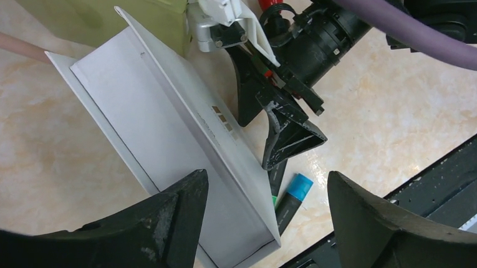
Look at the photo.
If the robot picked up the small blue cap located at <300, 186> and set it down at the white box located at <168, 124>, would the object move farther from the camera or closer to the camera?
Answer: Closer.
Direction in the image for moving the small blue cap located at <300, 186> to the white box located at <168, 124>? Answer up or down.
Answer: Up.
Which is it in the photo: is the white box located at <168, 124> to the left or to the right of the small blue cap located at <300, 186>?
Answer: Left.
